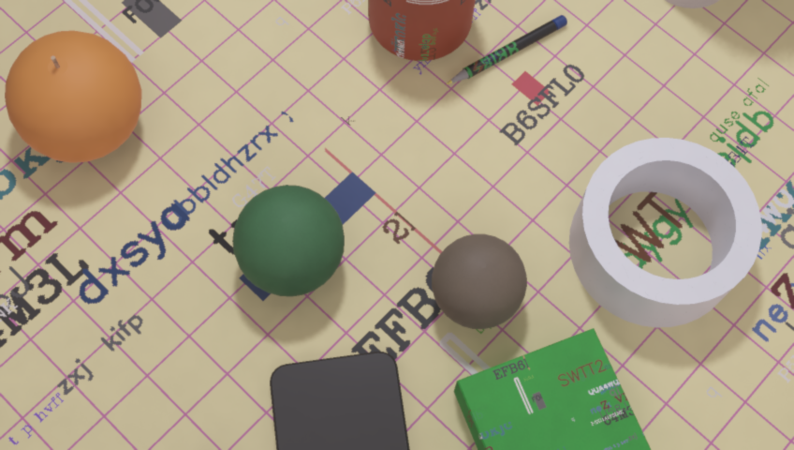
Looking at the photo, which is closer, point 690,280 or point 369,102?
point 690,280

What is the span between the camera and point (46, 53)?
63.7 centimetres

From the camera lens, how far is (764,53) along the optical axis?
732mm

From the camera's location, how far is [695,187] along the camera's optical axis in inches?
26.22

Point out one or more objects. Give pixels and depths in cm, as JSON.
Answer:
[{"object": "pen", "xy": [510, 49], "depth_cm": 72.1}, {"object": "ball", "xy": [288, 240], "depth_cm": 60.7}]

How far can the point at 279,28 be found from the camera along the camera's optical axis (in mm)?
732

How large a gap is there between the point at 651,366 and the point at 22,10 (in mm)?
480

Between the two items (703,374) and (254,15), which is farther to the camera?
(254,15)

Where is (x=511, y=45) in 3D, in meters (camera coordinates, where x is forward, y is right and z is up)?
(0.721, 0.077, 0.121)

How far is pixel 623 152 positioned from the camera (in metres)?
0.649

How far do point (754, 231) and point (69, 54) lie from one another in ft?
1.375

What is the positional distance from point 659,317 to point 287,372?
0.737ft

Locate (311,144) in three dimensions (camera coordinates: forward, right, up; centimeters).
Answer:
(70.0, -5.6, 5.2)

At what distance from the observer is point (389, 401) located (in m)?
0.631

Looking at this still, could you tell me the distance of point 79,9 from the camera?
734mm

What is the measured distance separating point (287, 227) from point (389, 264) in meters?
0.088

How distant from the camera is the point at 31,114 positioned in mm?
633
